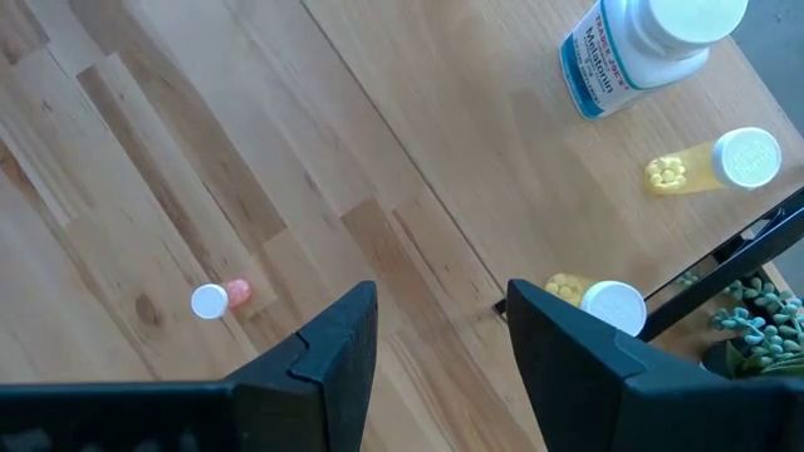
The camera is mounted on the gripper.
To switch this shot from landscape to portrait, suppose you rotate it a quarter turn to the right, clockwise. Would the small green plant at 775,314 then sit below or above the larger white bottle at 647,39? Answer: below
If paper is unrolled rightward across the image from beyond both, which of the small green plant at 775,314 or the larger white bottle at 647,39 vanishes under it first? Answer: the larger white bottle
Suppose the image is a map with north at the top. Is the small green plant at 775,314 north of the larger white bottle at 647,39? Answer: no
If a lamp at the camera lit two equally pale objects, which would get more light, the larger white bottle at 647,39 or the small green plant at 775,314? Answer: the larger white bottle
